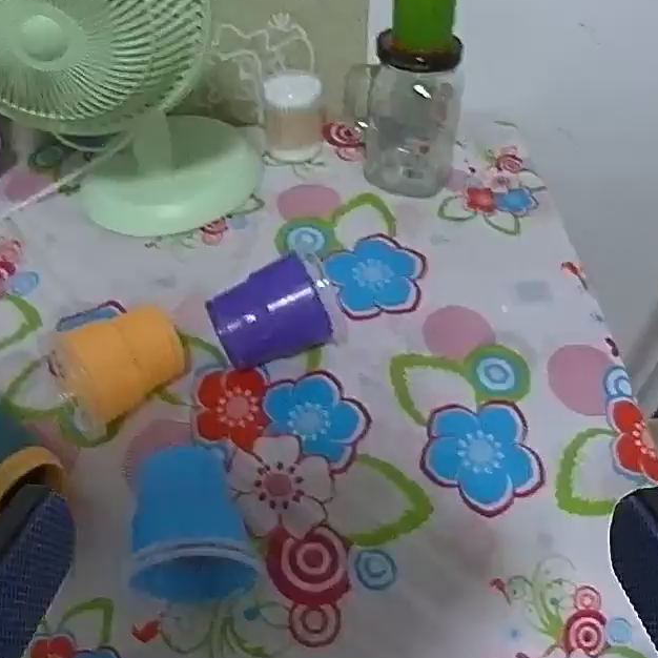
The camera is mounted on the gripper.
### what is distance of the purple cup at 267,316 to the camera
Reply in plain English.
The purple cup at 267,316 has a depth from the camera of 415 millimeters.

### Give me the depth of the blue cup at 202,520. Reply in plain English.
By my estimate, the blue cup at 202,520 is 306 millimeters from the camera.

### 160 millimeters: is the purple cup at 267,316 wider than that?
no

